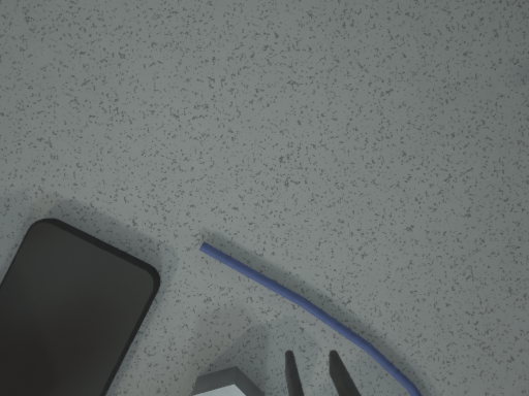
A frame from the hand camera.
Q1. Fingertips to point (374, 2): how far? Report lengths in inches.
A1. roughly 7.3 inches

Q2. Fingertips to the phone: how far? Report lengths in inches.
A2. roughly 5.3 inches

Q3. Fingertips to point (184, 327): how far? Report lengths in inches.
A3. roughly 3.8 inches

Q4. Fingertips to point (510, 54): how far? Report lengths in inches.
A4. roughly 7.8 inches

